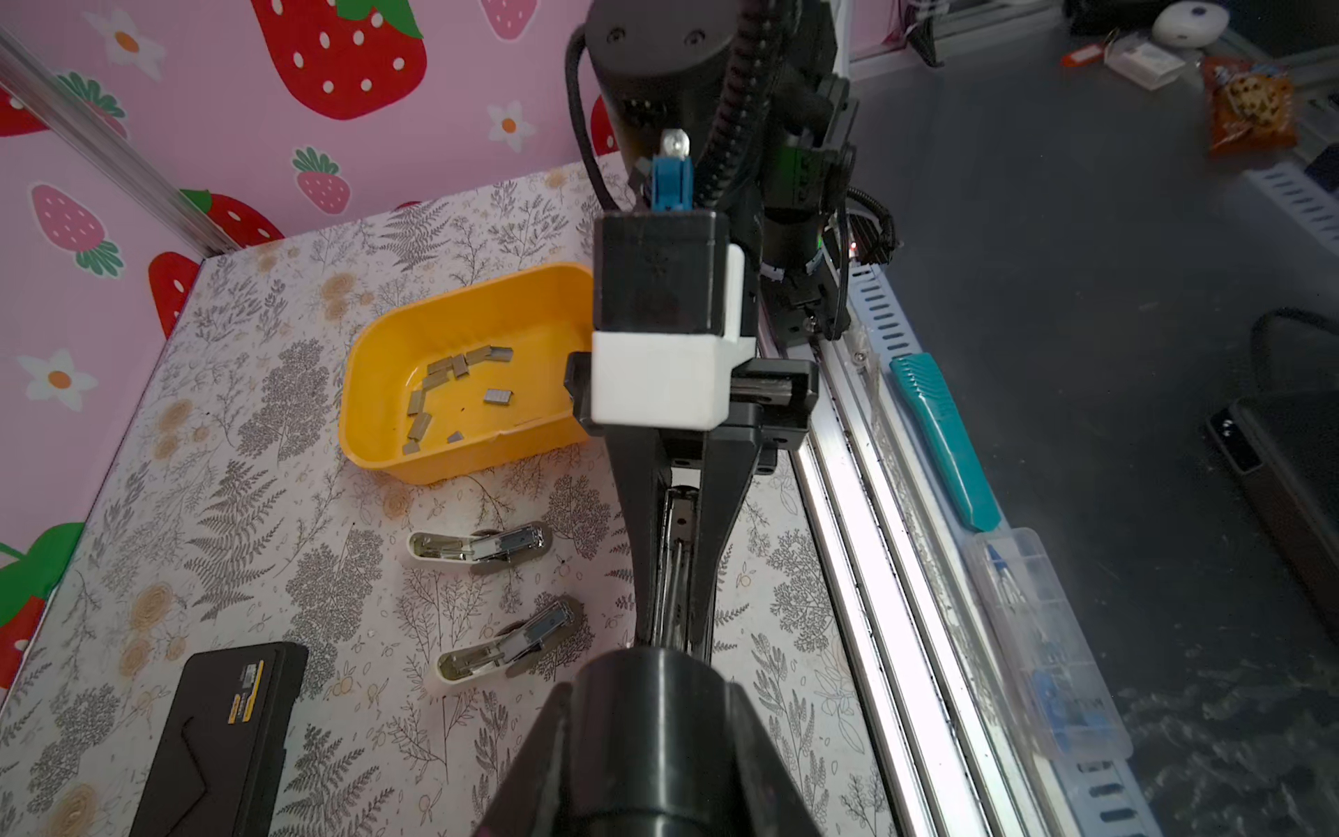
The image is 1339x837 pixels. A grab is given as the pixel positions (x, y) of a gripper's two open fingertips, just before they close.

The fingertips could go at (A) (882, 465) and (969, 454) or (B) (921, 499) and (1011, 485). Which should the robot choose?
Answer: B

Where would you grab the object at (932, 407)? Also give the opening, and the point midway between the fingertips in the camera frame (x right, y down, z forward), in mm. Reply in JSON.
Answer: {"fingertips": [[947, 561], [1043, 536]], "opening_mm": 68, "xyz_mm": [244, 73, 330]}

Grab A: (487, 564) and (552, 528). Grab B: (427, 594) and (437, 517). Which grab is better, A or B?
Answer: B

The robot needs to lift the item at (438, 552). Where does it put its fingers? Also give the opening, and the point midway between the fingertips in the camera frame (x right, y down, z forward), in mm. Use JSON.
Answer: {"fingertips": [[428, 527], [456, 581]], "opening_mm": 51, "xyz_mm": [-160, 83, 359]}

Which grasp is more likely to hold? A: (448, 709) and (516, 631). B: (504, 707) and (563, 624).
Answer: A

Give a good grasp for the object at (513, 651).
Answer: [[523, 614], [547, 662]]

